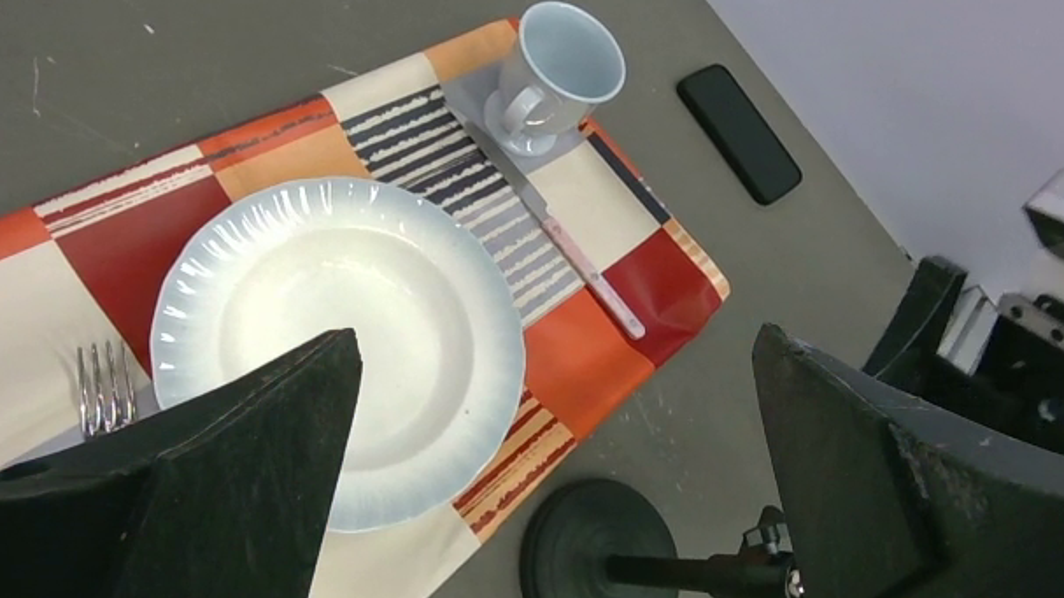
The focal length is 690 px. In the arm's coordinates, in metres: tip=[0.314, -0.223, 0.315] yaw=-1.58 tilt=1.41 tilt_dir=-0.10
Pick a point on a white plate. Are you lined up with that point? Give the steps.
White plate: pixel (307, 256)
Where the gripper would land if lowered vertically: (327, 525)
Gap right in the image ~ -0.039 m
Gap up in the image ~ 0.148 m
Image right, in the arm's axes = (cos(yaw), sin(yaw)) = (cos(-1.58), sin(-1.58)) = (-0.009, -1.000)
Image up, in the arm's axes = (-sin(yaw), cos(yaw)) = (1.000, -0.009)
Move = gap right * image right + gap up * image up = -0.039 * (-0.009, -1.000) + 0.148 * (1.000, -0.009) = (0.148, 0.038) m
New position = tip + move = (0.314, -0.223) + (0.148, 0.038) = (0.462, -0.185) m
Length of the move = sqrt(0.148**2 + 0.038**2) = 0.153 m
Lined up (within 0.02 m)? 0.153 >= 0.02, so no
